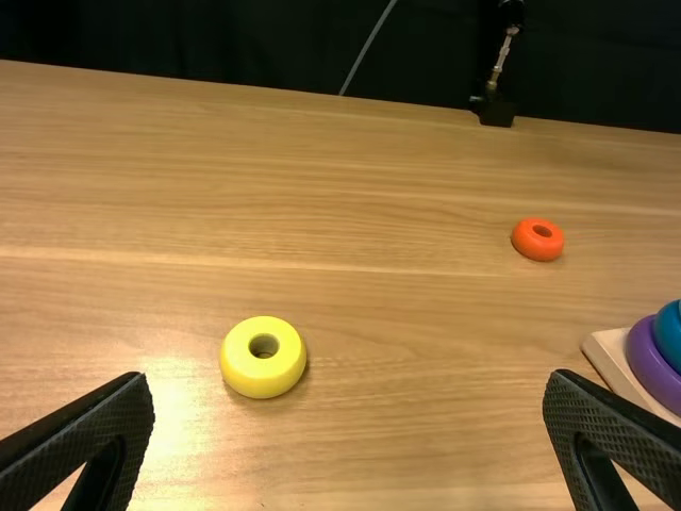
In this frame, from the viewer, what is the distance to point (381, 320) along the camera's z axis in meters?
0.282

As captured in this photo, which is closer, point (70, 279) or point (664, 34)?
point (70, 279)

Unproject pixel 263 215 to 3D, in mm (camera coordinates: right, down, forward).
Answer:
(-68, -32, 353)

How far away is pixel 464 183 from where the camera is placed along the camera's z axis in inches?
17.43

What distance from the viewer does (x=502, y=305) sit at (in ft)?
1.019

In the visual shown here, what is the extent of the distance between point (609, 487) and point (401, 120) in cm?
52.9

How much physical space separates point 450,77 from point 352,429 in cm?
64.2

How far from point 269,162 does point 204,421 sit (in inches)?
10.73

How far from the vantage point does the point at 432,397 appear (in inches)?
9.56

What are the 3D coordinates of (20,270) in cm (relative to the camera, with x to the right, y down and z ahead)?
(-21.3, 1.2, 27.1)

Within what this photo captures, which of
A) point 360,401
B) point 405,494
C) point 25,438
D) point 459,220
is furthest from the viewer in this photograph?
point 459,220

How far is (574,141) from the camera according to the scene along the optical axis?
58.0 cm

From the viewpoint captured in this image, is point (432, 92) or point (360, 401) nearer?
point (360, 401)

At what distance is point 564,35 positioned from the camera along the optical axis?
0.671 metres

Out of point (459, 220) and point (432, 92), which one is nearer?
point (459, 220)

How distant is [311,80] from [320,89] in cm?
2.1

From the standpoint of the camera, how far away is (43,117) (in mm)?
425

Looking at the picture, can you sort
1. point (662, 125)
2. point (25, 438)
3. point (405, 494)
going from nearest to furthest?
1. point (25, 438)
2. point (405, 494)
3. point (662, 125)

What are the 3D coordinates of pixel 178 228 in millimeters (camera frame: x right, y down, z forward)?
(-130, -20, 325)

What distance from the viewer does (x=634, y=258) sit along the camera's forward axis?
1.253ft

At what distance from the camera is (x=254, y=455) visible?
0.205 meters

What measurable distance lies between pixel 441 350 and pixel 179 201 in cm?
24.2

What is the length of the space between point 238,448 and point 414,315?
0.142m
